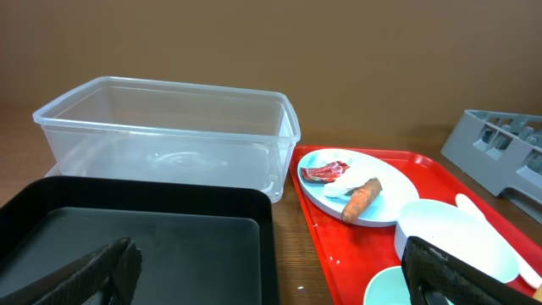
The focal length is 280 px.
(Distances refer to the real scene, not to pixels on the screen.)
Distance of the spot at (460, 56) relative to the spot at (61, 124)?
Somewhere around 71.7 cm.
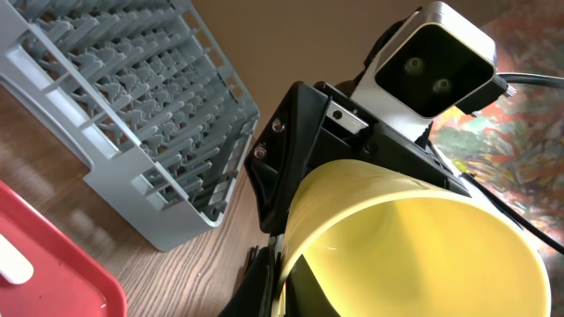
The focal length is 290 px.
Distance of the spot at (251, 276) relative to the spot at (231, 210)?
Somewhere around 60.1 cm.
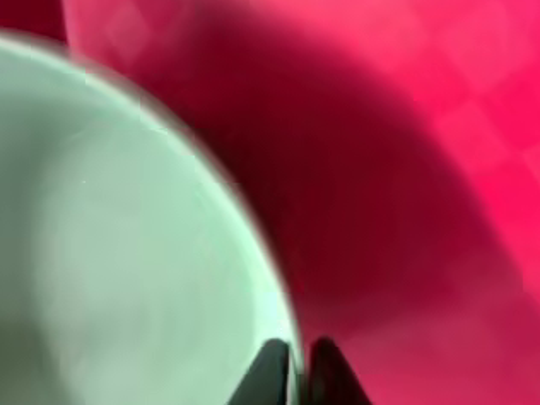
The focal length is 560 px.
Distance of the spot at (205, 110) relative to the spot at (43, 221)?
Somewhere around 5.3 cm.
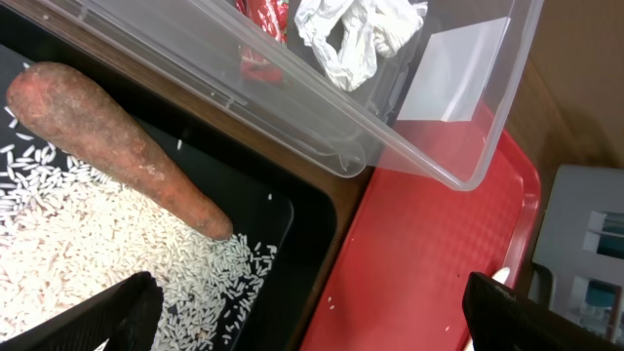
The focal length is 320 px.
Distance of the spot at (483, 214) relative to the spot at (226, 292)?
Somewhere around 31.4 cm.
